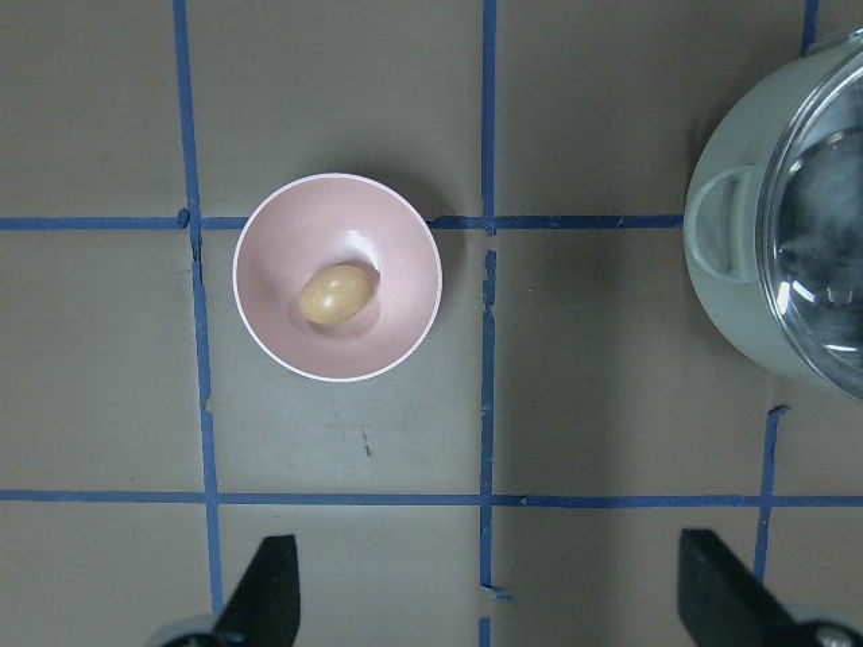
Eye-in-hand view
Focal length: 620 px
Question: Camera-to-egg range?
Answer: 474 millimetres.

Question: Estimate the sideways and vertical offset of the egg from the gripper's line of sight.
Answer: 88 millimetres left and 49 millimetres up.

